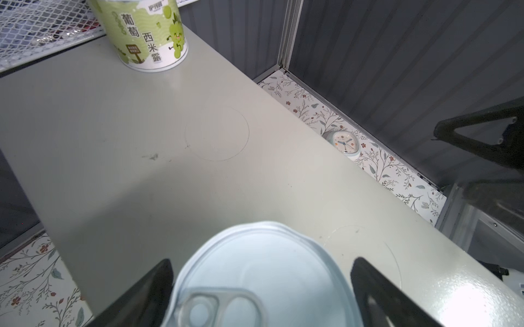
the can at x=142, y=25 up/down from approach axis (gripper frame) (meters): up by 0.117
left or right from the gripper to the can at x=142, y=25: left
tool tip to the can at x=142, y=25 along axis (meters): 0.136
